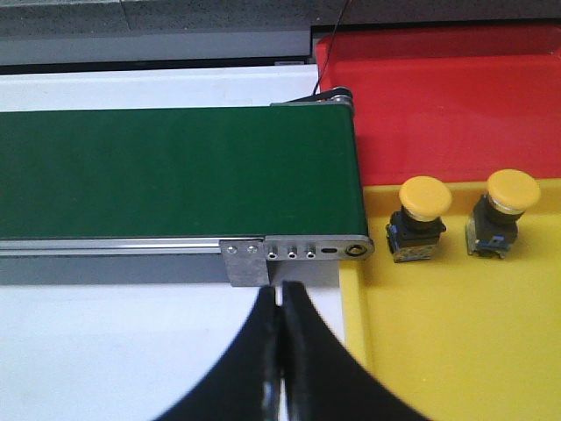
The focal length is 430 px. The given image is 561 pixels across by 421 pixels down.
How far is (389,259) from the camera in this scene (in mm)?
378

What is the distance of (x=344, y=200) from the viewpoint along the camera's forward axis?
33.3cm

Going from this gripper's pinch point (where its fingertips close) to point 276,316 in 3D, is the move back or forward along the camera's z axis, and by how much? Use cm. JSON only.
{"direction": "back", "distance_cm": 2.3}

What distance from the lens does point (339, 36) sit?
0.539 metres

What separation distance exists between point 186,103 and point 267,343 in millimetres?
482

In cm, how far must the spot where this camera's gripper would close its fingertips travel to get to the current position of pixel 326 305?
24.8

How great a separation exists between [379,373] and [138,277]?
0.704 feet

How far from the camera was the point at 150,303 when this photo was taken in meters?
0.364

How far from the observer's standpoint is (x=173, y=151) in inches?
14.77

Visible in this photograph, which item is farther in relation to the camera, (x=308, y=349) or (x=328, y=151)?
(x=328, y=151)

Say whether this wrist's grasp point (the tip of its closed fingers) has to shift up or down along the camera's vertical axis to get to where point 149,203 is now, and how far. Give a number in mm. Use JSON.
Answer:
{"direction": "up", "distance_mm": 30}

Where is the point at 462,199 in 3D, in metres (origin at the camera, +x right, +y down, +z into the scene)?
(0.168, -0.001, 0.394)

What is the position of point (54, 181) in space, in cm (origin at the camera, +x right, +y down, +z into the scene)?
(-18.4, -1.5, 35.9)

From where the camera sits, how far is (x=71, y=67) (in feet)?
1.907

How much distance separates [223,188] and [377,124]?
0.224 meters

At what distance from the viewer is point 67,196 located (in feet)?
1.143

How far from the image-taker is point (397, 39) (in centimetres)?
54.1

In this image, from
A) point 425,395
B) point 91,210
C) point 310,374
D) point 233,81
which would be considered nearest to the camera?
point 310,374

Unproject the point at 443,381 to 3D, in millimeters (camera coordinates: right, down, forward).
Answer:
(119, 130, 312)

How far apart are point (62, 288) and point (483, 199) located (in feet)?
1.192

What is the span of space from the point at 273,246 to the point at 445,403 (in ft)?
0.530

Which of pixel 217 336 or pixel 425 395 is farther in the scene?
pixel 217 336

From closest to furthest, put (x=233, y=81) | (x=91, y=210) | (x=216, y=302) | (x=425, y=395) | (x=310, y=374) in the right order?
(x=310, y=374)
(x=425, y=395)
(x=91, y=210)
(x=216, y=302)
(x=233, y=81)

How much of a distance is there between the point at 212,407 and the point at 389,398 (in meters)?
0.026

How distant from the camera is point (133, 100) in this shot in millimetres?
539

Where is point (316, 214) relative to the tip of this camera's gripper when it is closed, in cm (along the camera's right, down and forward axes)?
(2.6, -2.1, 20.9)

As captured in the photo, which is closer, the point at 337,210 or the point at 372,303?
the point at 337,210
